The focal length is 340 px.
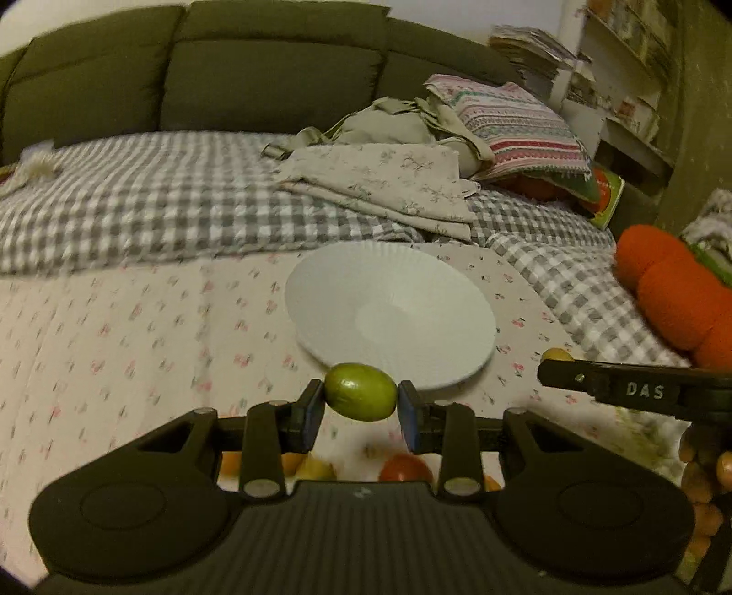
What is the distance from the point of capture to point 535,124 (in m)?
0.599

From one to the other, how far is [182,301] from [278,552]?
0.340 m

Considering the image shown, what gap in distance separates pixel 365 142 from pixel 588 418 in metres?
0.620

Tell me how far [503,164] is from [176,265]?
1.947 feet

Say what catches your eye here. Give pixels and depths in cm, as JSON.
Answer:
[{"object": "striped pillow", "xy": [513, 124], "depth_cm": 59.4}, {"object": "red tomato", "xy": [405, 468], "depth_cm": 21.0}, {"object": "green sofa", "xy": [229, 78], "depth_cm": 67.7}, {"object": "grey checked blanket", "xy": [137, 202], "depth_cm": 36.8}, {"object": "oval green fruit", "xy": [360, 392], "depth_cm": 14.2}, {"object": "cherry-print cloth", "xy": [137, 330], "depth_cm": 28.9}]

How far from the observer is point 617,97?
4.253 feet

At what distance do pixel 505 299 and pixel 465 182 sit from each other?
29.1 cm

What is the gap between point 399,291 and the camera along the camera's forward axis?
1.279ft

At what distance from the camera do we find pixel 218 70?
0.664m

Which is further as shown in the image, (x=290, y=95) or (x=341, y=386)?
(x=290, y=95)

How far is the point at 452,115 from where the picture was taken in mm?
647

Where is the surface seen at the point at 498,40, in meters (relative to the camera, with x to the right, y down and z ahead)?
(0.523, -1.020, 0.922)

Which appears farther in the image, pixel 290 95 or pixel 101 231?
pixel 290 95

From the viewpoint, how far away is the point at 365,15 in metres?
0.708

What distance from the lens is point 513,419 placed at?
0.089 metres

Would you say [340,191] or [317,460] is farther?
[340,191]

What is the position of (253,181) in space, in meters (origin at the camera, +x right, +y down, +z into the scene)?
(-0.162, -0.189, 0.466)

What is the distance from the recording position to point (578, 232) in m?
0.629
